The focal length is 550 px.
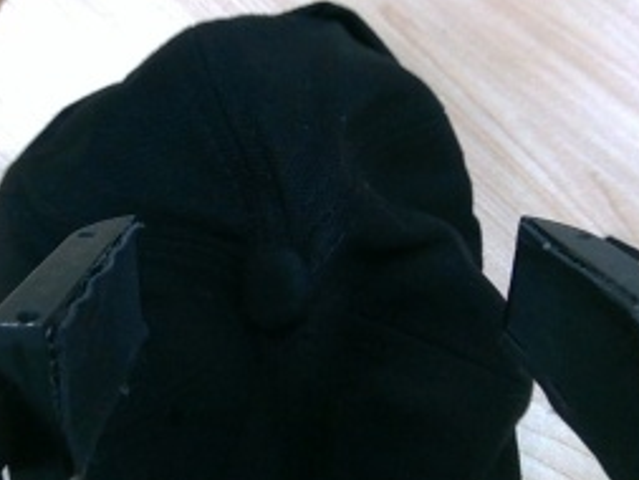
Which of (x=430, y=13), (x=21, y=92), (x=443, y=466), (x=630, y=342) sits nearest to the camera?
(x=630, y=342)

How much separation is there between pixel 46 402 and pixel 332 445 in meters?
0.12

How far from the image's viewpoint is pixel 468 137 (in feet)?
0.79

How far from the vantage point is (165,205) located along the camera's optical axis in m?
0.17

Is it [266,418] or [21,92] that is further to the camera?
[21,92]

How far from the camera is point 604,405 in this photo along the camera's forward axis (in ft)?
0.26

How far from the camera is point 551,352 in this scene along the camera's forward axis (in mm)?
91

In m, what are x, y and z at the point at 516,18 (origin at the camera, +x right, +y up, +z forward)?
(0.090, 0.101, 0.254)

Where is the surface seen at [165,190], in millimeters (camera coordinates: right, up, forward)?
(-48, 15, 167)

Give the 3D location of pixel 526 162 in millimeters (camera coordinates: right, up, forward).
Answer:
(89, 34, 243)

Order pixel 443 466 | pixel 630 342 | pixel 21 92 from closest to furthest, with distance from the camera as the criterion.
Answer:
1. pixel 630 342
2. pixel 443 466
3. pixel 21 92

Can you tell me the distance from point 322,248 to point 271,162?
0.101ft

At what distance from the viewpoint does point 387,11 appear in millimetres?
243

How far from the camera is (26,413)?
0.07 metres

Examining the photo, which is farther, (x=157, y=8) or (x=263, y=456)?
(x=157, y=8)

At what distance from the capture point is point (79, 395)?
7.2 cm

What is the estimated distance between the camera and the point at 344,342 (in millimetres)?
172

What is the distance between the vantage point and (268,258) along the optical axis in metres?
0.17

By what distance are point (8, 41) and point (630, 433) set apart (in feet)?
0.79

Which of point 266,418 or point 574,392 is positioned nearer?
point 574,392

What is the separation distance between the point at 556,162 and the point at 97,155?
0.19m

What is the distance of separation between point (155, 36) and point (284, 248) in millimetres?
118

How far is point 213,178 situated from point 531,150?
0.15 m
